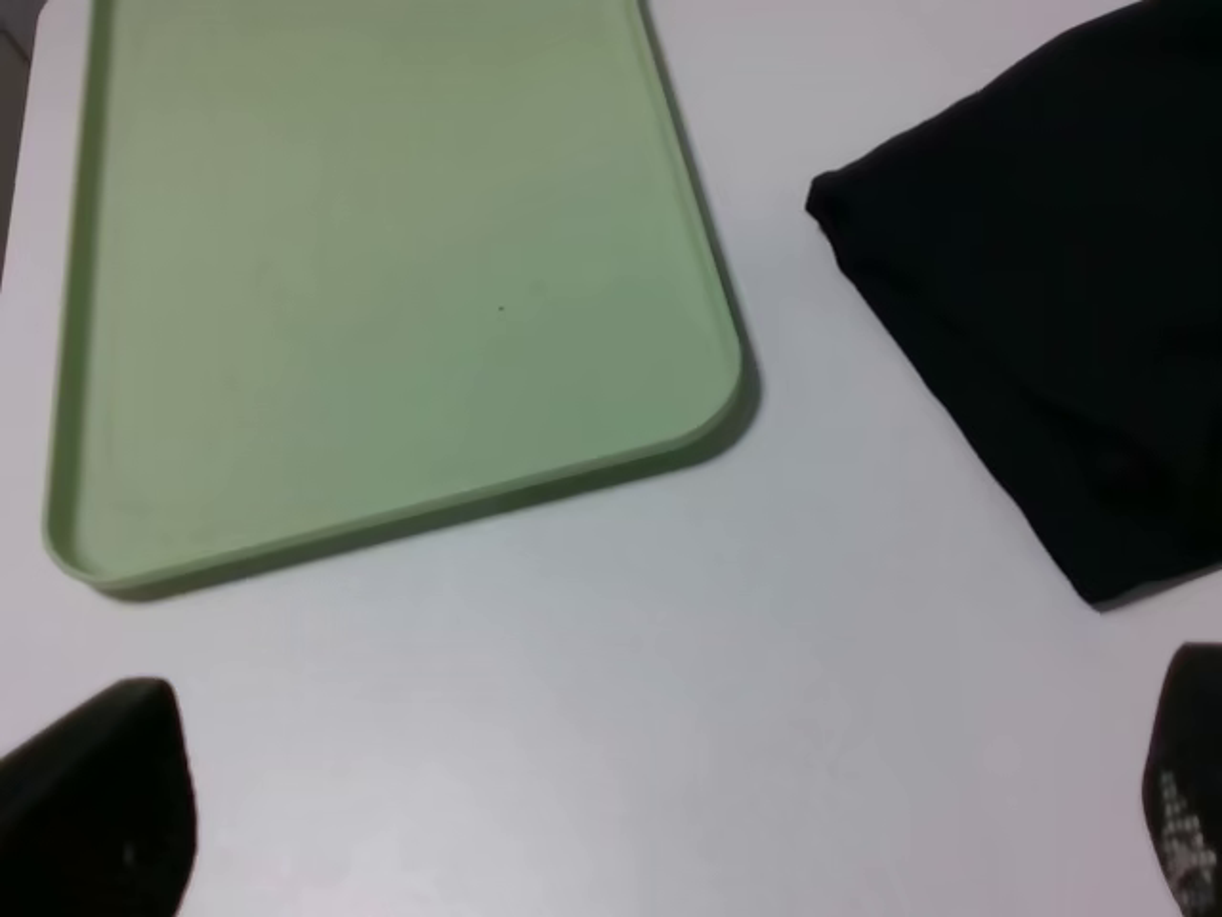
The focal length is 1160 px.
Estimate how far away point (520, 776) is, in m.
0.365
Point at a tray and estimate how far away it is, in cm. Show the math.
Location: (384, 268)
Edges: (67, 299), (732, 299)
Apparent span = 732 − 67 = 665 px
Physical span ≈ 27.7 cm
Depth = focal length × physical span / apparent span = 1160 × 27.7 / 665 = 48.3 cm
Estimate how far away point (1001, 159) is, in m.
0.419
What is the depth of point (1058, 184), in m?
0.415
